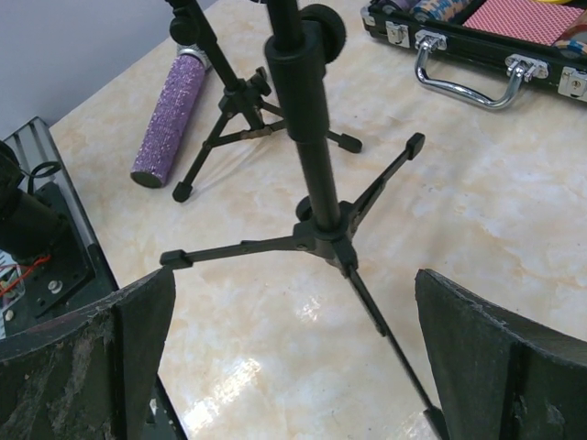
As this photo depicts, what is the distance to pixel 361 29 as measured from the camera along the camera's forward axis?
18.75 inches

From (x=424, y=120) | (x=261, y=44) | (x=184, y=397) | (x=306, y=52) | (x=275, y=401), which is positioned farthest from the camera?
(x=261, y=44)

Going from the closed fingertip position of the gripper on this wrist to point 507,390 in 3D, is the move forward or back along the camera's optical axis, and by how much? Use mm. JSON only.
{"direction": "back", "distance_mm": 67}

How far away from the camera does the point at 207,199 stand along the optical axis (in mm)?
411

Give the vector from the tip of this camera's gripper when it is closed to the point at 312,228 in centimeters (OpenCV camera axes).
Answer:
(1.0, -1.7, 7.1)

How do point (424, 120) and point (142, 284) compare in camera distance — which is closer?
point (142, 284)

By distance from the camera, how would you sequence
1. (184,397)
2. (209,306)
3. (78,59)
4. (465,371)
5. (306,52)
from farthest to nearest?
(78,59), (209,306), (184,397), (306,52), (465,371)

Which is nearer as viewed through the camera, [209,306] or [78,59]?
[209,306]

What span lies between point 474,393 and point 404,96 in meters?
0.343

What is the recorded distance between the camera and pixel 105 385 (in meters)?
0.096

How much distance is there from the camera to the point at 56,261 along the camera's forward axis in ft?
1.403

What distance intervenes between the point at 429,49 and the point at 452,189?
14.7 cm

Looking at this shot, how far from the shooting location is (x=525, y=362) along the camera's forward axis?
0.249 feet

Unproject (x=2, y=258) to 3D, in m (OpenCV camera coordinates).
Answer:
(-0.345, 0.046, 0.476)

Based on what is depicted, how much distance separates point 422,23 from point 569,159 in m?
0.189

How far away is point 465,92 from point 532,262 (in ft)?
0.557

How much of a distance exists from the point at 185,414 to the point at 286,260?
0.456 ft

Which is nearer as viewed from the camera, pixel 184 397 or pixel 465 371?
pixel 465 371

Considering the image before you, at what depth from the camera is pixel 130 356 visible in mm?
109

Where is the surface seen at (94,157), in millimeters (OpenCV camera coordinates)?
(-266, -84, 536)

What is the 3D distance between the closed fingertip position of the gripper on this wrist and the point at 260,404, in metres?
0.170

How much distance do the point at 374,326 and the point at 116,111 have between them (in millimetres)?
494

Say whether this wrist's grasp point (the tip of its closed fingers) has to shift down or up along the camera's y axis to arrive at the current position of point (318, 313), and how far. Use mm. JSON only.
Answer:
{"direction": "down", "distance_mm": 49}

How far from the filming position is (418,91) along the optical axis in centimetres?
38.7

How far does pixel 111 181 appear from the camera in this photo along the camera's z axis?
0.490 meters

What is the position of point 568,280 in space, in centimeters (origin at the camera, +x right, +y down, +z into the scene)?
(17.7, 3.9, 24.8)

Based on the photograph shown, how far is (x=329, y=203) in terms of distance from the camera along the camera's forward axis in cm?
19.6
